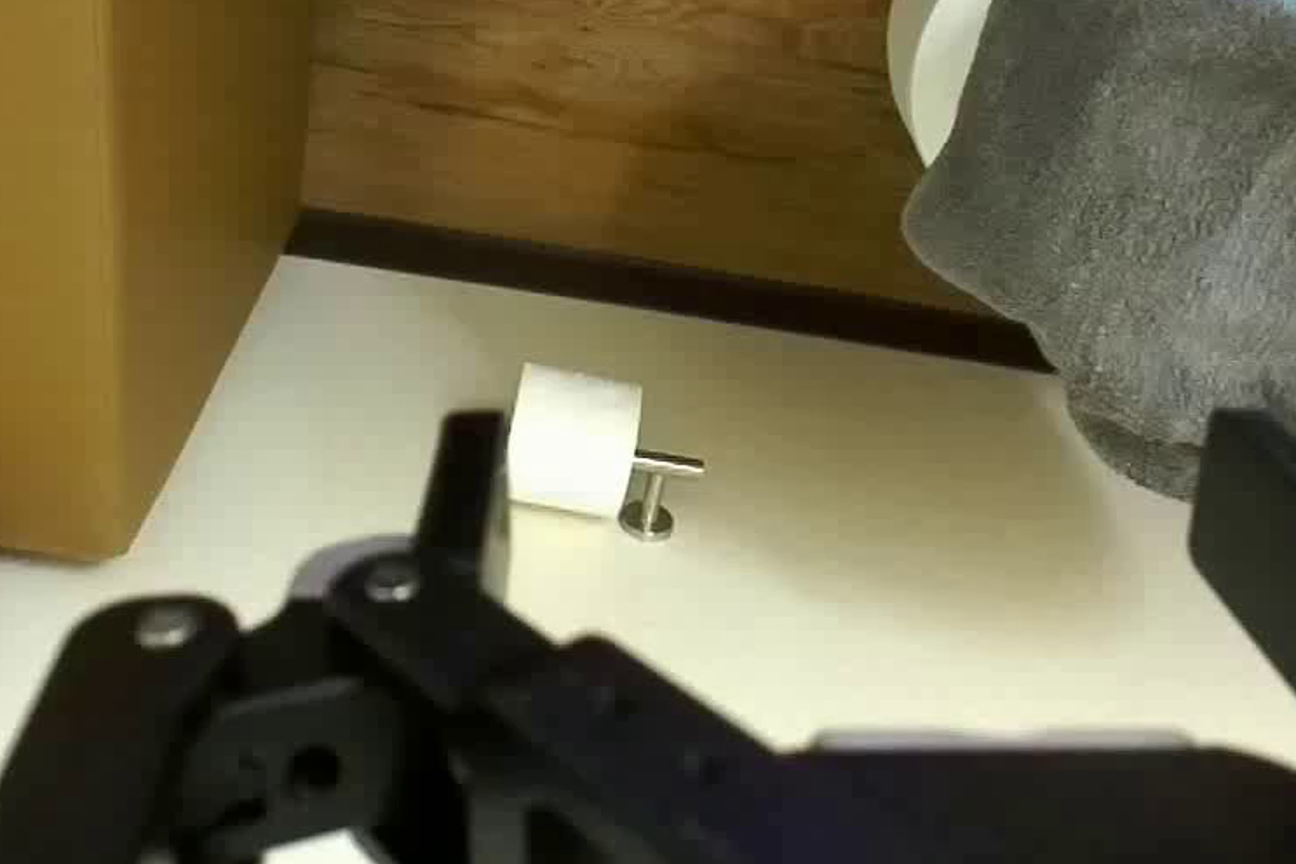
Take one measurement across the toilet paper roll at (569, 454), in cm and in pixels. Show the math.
Actual size ≈ 11.3 cm
Edge pixels: (559, 508), (585, 374)
Size in the image = √((585 − 559)² + (508 − 374)²) = 136 px
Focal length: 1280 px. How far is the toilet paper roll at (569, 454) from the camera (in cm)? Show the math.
Depth = focal length × actual size / size in the image = 1280 × 11.3 / 136 = 106.4 cm
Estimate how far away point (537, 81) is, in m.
1.469
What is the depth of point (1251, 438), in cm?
14.9
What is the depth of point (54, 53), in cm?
70.6
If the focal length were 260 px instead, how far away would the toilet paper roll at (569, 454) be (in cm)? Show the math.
Depth = focal length × actual size / size in the image = 260 × 11.3 / 136 = 21.6 cm
